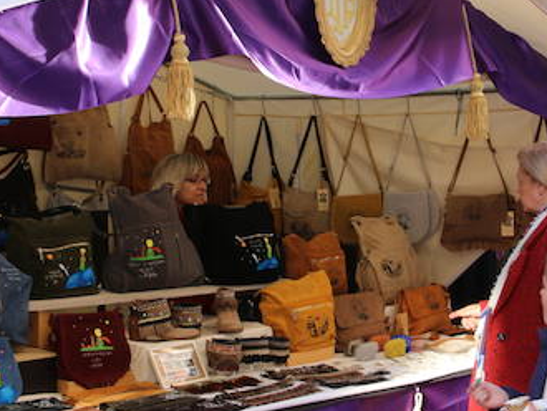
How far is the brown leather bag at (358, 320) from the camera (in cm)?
590.0
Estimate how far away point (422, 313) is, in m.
6.406
